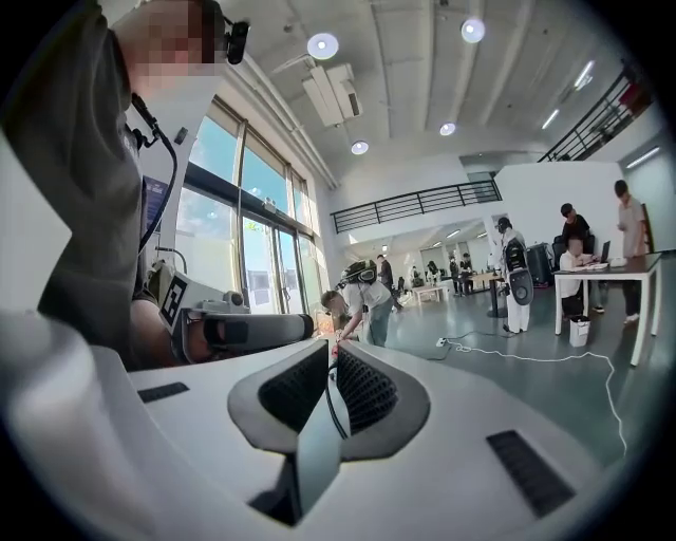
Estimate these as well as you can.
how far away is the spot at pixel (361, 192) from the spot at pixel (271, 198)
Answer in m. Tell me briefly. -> Roughly 3.51 m.
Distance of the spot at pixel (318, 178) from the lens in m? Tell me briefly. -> Estimated at 5.09 m.
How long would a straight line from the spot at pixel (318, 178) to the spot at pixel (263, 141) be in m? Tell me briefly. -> Best guess: 2.40 m.
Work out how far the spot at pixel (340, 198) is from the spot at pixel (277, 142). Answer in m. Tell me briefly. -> ~3.08 m
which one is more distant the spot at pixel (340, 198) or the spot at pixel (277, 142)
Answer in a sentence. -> I'd go with the spot at pixel (340, 198).
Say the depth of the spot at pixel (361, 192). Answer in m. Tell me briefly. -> Roughly 5.49 m.
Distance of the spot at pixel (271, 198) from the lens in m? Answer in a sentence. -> It's about 3.14 m away.
